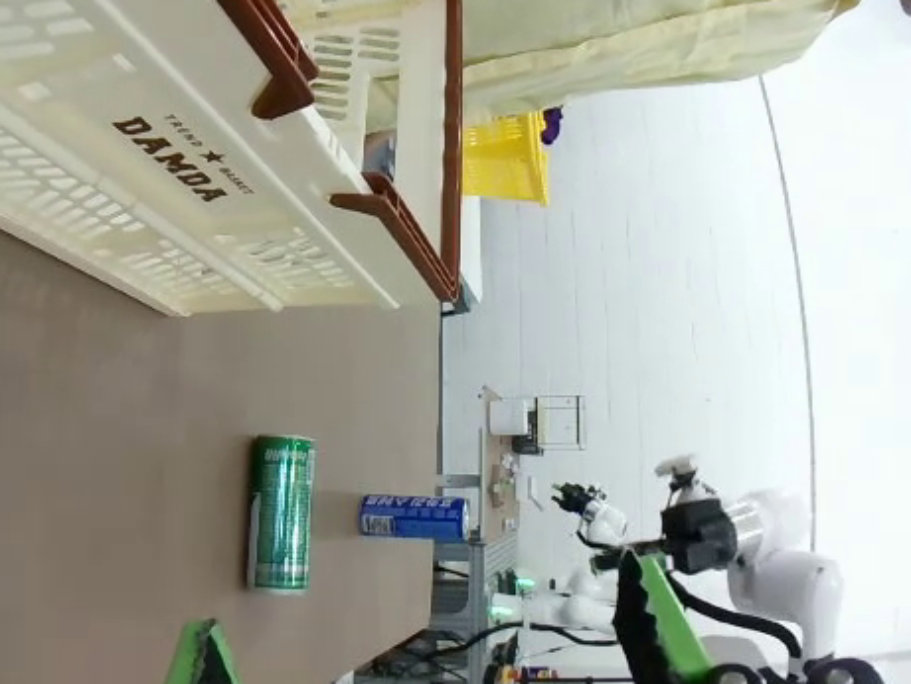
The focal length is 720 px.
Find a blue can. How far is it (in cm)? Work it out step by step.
Position in the image: (388, 514)
Edges: (360, 516), (466, 519)
Apparent span = sqrt((466 - 360)^2 + (519 - 516)^2) = 106 px
Physical span: about 12.9 cm
Depth = focal length * physical span / apparent span = 720 * 12.9 / 106 = 87.6 cm
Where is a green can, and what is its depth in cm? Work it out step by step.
Position in the image: (283, 465)
Edges: (276, 592), (284, 438)
Apparent span = sqrt((284 - 276)^2 + (592 - 438)^2) = 154 px
Physical span: about 12.8 cm
Depth = focal length * physical span / apparent span = 720 * 12.8 / 154 = 59.8 cm
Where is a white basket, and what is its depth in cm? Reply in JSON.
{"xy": [42, 68], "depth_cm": 20.1}
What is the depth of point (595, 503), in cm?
275.2
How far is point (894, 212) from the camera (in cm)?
353.6
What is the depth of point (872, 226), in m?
3.597
